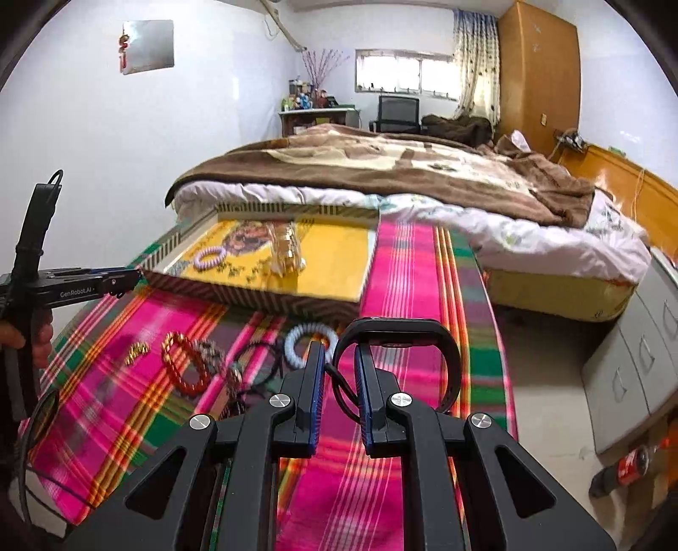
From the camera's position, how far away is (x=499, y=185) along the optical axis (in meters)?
0.886

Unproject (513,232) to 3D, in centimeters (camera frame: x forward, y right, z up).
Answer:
(58.0, 47.7, 14.0)

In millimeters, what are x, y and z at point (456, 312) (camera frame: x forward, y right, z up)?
(277, 137, -32)

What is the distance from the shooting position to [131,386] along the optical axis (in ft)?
0.642

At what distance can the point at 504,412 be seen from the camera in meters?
0.176

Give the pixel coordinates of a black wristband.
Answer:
[407, 335]

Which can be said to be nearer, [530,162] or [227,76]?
[530,162]

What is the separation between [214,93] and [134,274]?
1969mm

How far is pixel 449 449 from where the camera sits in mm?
61

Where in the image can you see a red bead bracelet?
(186, 364)

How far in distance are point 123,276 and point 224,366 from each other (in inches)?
5.39

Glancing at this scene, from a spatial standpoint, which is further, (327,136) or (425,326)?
(327,136)

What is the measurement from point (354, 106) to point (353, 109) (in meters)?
0.194

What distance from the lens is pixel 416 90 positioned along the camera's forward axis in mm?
2120

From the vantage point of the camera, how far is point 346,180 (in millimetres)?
784

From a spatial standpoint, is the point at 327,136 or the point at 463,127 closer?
the point at 327,136

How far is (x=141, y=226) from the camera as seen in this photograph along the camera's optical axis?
1203 millimetres

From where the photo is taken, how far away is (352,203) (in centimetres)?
67.3

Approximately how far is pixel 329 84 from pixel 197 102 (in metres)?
1.619
